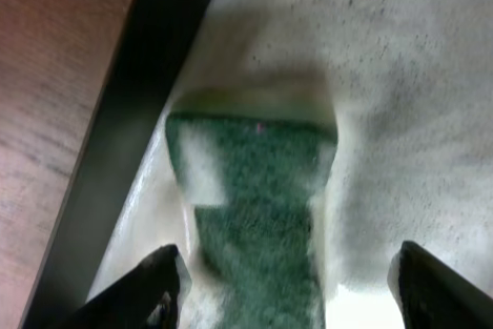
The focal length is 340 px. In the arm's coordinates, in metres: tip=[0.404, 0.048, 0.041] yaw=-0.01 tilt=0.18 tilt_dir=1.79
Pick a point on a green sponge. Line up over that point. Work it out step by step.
Green sponge: pixel (254, 229)
Going straight down, the gripper lands at: (291, 228)
Error right in the image ≈ -0.012 m
Error up in the image ≈ 0.001 m
Image right, in the arm's axes = (cos(yaw), sin(yaw)) = (cos(-0.01), sin(-0.01)) = (1.000, -0.010)
Image up, in the arm's axes = (-sin(yaw), cos(yaw)) = (0.010, 1.000)
Move = error right × image right + error up × image up = -0.012 × (1.000, -0.010) + 0.001 × (0.010, 1.000) = (-0.012, 0.001) m
Target = tip + move = (0.404, 0.048) + (-0.012, 0.001) = (0.392, 0.049) m
Distance to move = √((-0.012)² + 0.001²) = 0.012 m
Lined up before the move (within 0.02 m)? 0.012 < 0.02, so yes
